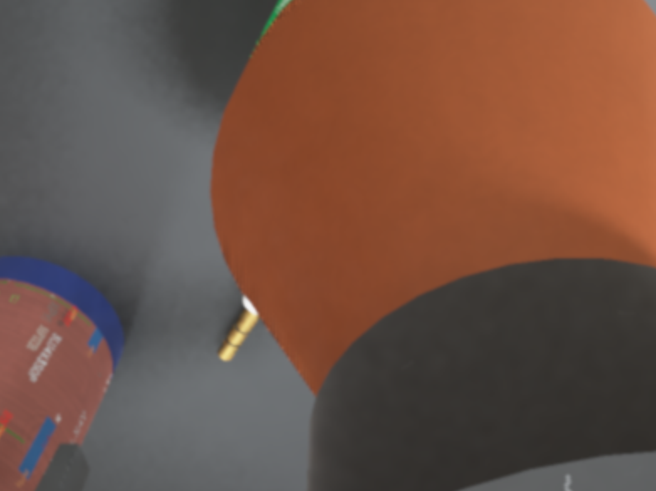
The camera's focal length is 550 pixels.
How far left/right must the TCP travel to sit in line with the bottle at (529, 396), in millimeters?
31 millimeters to the right.
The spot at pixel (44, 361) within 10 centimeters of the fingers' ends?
Yes.
